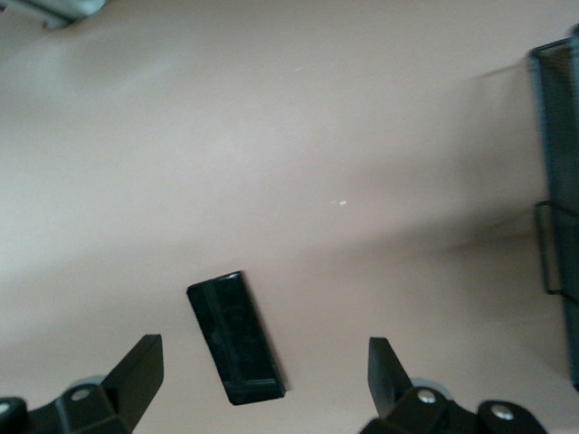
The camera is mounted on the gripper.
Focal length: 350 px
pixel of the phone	(236, 338)
